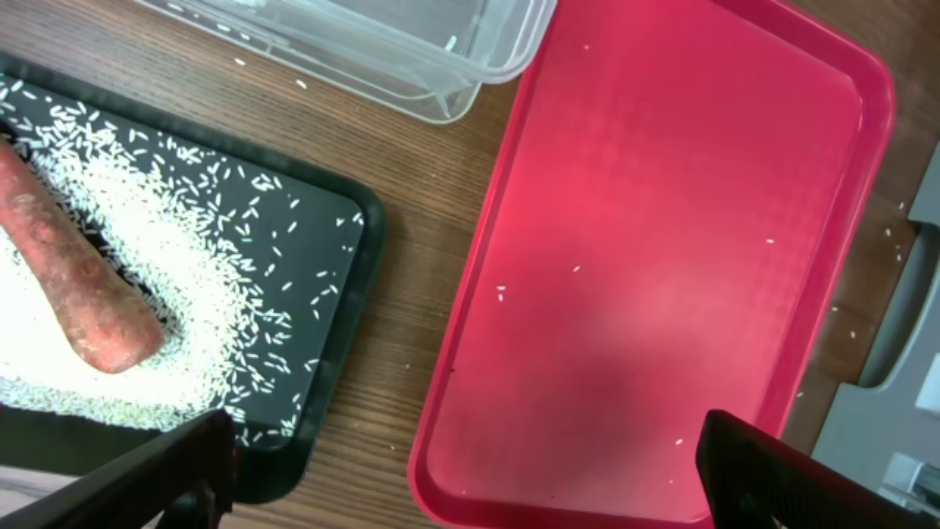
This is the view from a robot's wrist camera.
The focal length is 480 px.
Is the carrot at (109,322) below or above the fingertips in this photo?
above
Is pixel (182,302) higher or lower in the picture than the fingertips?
higher
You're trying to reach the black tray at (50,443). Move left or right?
left
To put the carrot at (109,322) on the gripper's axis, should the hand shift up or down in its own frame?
down
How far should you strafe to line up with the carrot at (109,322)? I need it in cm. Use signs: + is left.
18
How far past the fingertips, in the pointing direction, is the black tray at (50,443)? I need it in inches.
4
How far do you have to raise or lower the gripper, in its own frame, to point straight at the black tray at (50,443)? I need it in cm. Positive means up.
-12
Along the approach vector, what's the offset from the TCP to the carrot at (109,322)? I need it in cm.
12
